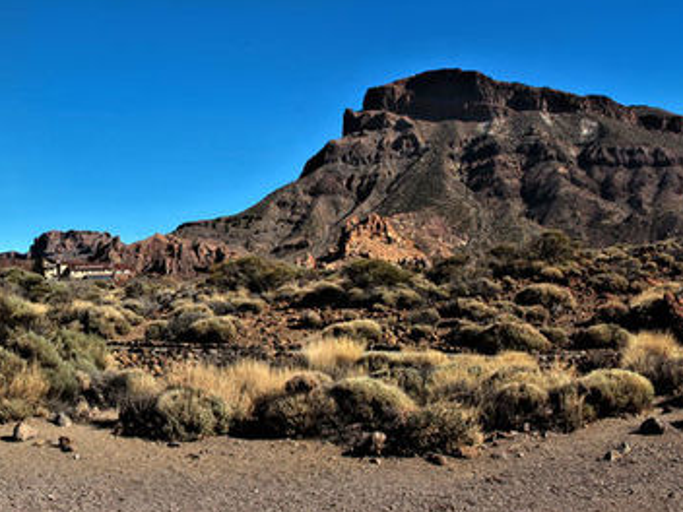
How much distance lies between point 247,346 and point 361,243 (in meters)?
52.3

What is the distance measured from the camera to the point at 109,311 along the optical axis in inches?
818

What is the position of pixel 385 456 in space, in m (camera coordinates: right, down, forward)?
(0.31, 1.63, 7.65)

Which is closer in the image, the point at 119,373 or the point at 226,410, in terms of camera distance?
the point at 226,410

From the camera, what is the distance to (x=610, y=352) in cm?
1602

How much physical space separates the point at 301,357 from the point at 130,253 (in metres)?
61.2

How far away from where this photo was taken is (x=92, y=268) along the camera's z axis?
66.8 m

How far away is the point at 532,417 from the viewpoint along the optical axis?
8.90 meters

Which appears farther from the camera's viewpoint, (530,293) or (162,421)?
(530,293)

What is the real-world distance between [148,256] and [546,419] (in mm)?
64121

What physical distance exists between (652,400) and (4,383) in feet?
22.4

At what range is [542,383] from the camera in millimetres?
9650

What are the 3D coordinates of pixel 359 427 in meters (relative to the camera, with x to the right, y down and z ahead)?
(0.12, 1.49, 8.15)

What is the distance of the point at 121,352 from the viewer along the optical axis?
16.0 meters

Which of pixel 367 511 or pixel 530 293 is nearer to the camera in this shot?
pixel 367 511

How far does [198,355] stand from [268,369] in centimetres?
443

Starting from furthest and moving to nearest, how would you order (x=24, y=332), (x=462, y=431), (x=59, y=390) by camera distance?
(x=24, y=332)
(x=59, y=390)
(x=462, y=431)

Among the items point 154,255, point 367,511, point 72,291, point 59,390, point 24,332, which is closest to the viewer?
point 367,511

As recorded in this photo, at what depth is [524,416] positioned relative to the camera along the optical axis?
352 inches

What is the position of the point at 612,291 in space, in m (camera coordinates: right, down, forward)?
(6.61, 0.90, 24.33)

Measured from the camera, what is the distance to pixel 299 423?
845cm

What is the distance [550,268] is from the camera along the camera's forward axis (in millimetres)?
26549

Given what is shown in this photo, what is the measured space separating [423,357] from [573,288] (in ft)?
40.2
